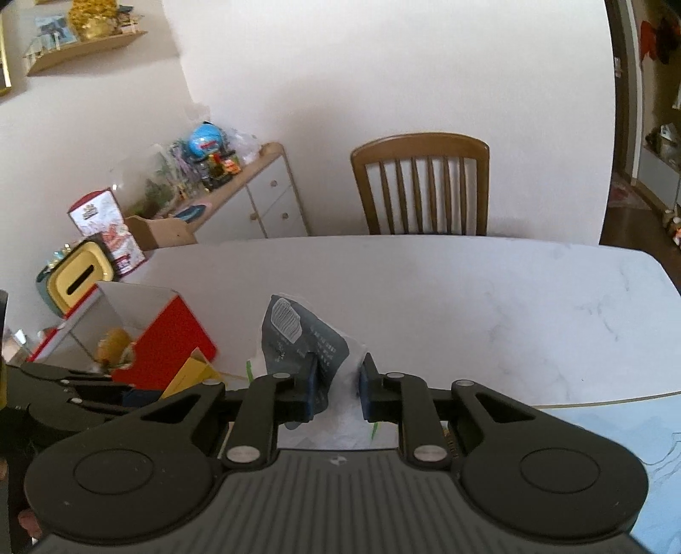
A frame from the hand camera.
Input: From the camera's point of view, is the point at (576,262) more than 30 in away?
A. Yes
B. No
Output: B.
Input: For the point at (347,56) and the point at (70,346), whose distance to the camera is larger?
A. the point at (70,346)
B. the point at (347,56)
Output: B.
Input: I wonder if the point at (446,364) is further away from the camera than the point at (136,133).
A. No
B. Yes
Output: A.
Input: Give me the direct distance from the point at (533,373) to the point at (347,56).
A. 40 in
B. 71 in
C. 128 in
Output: A.
